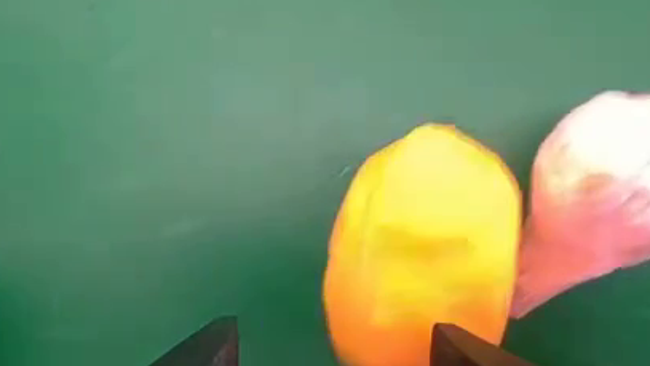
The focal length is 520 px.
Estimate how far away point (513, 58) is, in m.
0.145
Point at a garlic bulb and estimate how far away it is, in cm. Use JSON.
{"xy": [628, 176], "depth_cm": 11.2}
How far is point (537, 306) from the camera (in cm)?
14.3
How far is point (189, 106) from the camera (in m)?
0.159
